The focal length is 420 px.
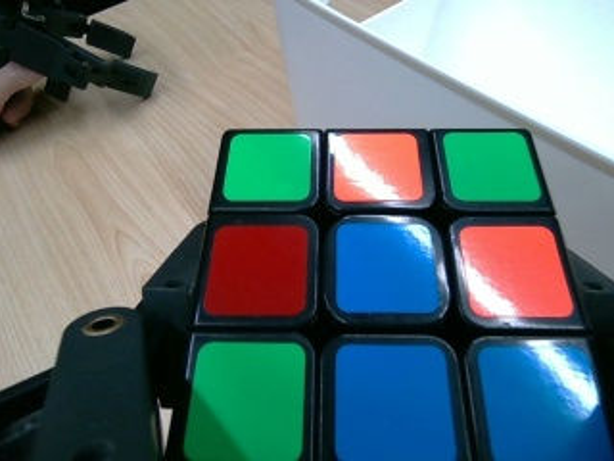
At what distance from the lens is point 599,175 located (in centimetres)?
10.4

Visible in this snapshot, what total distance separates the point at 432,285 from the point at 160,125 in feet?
1.133

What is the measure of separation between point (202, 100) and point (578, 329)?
36.9 cm

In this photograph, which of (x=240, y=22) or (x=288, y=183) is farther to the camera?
(x=240, y=22)

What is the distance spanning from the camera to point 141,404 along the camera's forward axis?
0.178 feet

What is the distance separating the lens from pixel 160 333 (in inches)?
2.96

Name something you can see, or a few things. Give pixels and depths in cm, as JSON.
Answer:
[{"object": "cube", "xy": [384, 279], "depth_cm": 6.7}, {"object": "bin wall", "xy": [461, 116], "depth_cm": 13.1}]

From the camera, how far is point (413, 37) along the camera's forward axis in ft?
0.979

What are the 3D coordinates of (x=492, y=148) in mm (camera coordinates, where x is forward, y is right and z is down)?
(79, 36, -16)

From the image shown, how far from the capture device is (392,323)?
0.064 m

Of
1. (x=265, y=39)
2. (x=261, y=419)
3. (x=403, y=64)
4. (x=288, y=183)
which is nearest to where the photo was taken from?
(x=261, y=419)

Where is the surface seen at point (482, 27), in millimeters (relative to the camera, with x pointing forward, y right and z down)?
(293, 127, -147)

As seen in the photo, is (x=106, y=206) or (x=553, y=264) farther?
(x=106, y=206)

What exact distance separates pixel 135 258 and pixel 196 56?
0.237m

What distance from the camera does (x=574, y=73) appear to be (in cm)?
26.4

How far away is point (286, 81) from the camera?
0.382 meters

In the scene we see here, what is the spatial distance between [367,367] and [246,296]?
0.071 feet

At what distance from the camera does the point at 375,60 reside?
14.9cm
